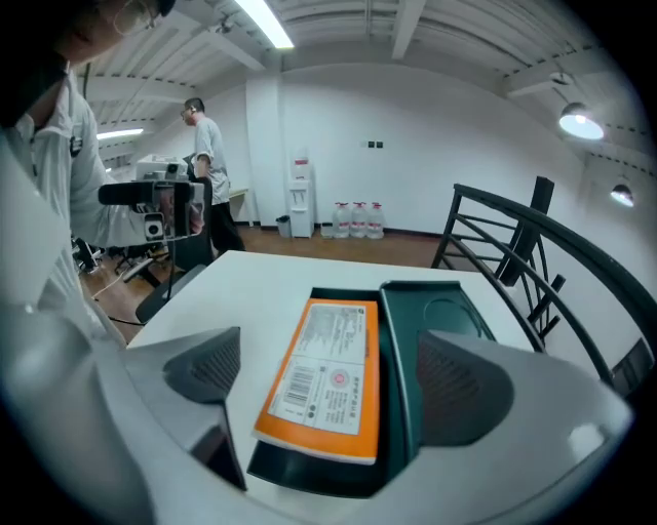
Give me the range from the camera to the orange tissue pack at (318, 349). 0.148 meters
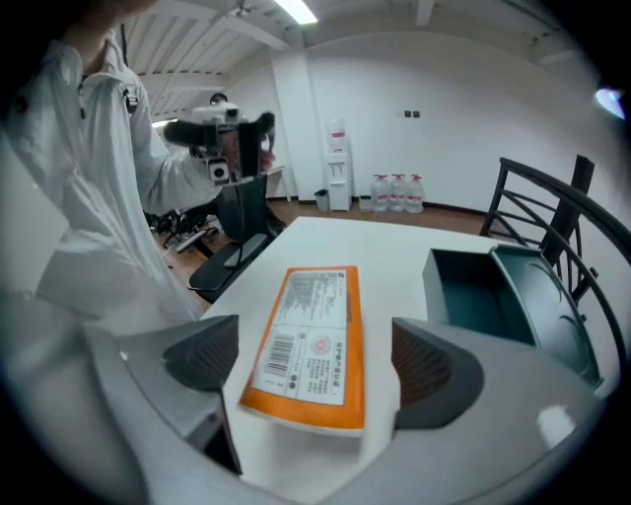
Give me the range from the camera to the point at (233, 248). 1.042 meters
